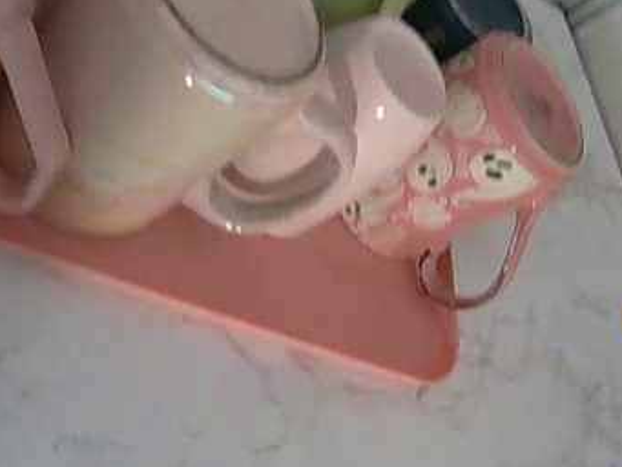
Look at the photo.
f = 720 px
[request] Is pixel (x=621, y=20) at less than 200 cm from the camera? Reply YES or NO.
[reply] YES.
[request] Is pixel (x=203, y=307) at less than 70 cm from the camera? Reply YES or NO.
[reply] YES.
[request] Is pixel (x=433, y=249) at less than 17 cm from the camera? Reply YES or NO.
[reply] NO.
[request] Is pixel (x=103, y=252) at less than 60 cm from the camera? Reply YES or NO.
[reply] YES.
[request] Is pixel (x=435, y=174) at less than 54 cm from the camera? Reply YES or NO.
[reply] YES.
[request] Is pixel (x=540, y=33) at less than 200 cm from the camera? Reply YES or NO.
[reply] YES.
